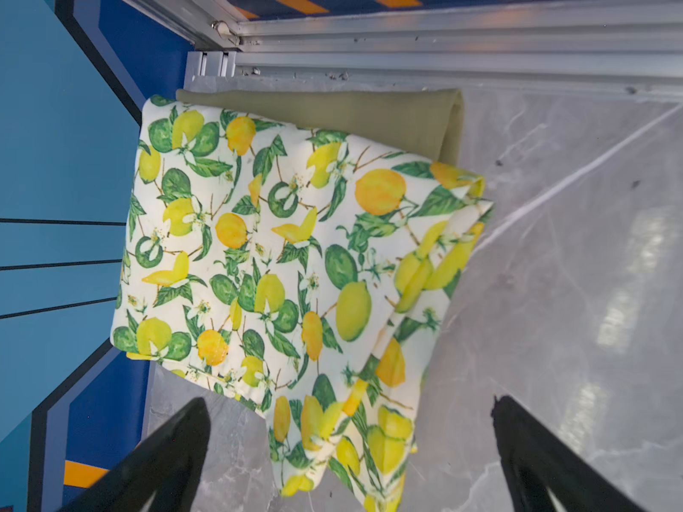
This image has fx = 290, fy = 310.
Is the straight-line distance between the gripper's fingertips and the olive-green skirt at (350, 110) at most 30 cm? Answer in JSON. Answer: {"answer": true}
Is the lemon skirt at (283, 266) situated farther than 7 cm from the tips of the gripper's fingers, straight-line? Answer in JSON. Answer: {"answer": true}
